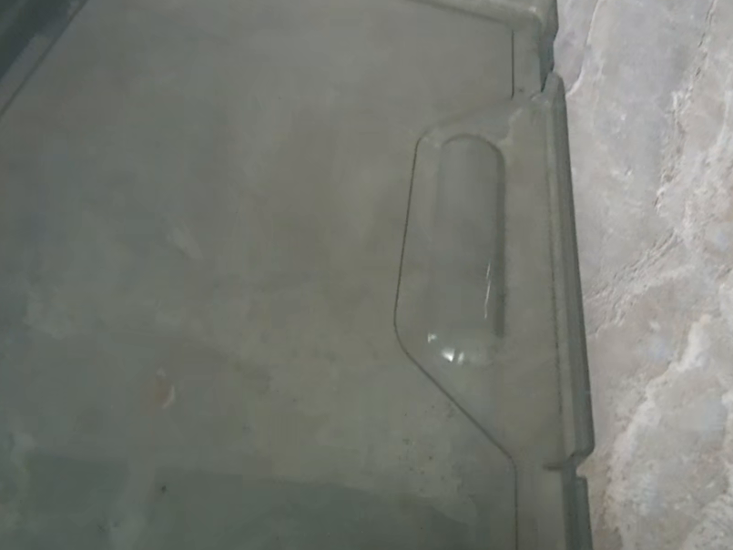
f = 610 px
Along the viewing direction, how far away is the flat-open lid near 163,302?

Approximately 20.6 centimetres

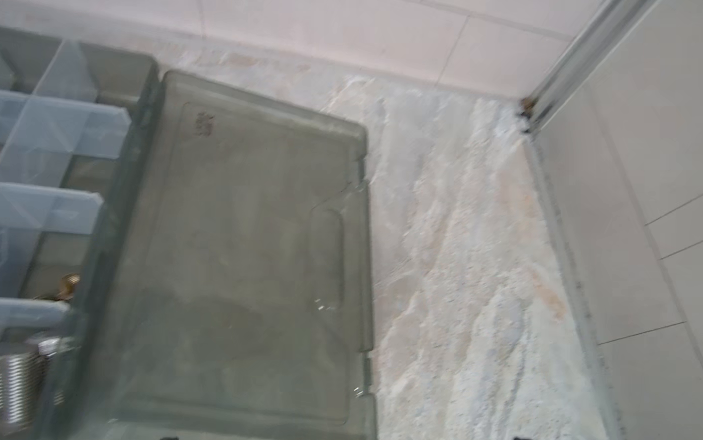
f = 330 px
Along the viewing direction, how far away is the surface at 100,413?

Approximately 21.0 centimetres

